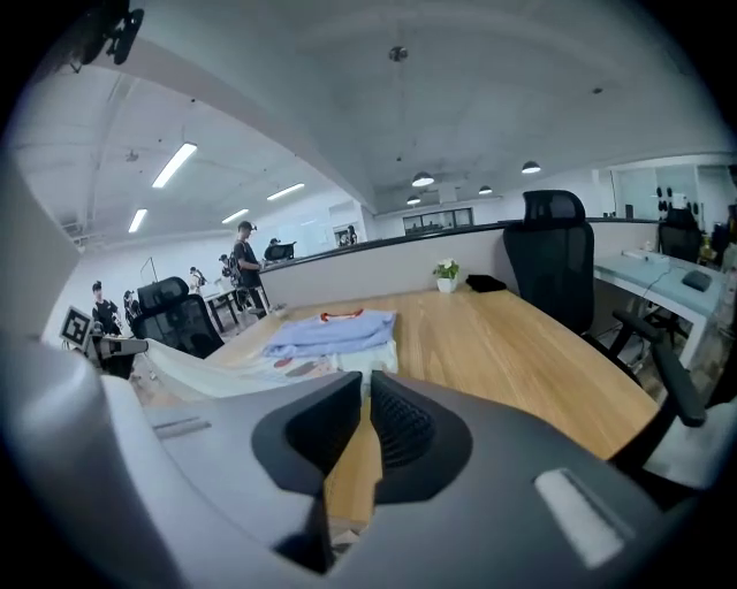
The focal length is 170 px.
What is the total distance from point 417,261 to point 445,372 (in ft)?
1.89

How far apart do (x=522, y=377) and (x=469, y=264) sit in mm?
631

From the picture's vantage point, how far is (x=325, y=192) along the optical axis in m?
5.06

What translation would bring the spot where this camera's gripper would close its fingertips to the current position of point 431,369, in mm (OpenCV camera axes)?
(140, 122, 231)

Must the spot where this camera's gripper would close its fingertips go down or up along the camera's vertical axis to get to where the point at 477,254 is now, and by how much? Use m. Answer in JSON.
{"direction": "up", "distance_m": 0.209}

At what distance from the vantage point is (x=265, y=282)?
97.2cm

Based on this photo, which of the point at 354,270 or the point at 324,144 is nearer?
the point at 354,270

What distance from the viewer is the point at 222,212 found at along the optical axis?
4765 mm

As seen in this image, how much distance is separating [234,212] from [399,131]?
18.592 ft

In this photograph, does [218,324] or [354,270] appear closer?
[354,270]

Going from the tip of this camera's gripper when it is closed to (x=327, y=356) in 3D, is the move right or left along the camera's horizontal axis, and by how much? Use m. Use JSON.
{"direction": "left", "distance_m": 0.107}

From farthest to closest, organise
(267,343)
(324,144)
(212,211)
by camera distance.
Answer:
(212,211) > (324,144) > (267,343)

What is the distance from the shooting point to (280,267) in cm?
92.7

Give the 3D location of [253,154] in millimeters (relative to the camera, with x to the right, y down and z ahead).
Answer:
(-2635, -3058, 2993)

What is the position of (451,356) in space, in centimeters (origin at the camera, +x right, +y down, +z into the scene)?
(18.9, 15.6, 35.9)

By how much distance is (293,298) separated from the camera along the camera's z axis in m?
0.97

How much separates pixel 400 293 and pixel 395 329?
33.7cm

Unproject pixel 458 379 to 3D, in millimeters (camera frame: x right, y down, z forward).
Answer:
(175, 178, 293)

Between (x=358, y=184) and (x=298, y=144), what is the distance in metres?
2.62

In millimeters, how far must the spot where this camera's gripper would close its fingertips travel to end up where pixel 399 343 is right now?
375

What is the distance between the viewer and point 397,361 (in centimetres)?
38.7

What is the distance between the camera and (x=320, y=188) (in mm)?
5061

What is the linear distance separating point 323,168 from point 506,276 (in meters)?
2.54

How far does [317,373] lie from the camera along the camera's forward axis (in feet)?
1.29

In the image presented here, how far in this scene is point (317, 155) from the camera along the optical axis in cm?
177.8

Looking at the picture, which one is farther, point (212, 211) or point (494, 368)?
point (212, 211)

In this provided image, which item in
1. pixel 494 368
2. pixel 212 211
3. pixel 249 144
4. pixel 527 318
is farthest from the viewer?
pixel 212 211
